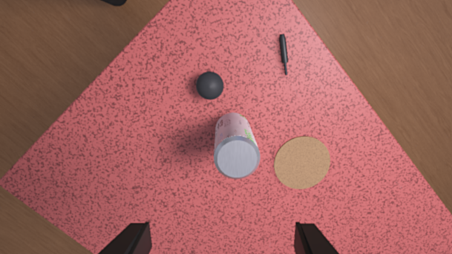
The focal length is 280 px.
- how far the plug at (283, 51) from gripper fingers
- 312 millimeters
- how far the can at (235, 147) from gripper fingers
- 158 millimeters
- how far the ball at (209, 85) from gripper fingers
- 258 millimeters
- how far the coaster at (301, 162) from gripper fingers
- 324 millimeters
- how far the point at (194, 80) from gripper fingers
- 300 millimeters
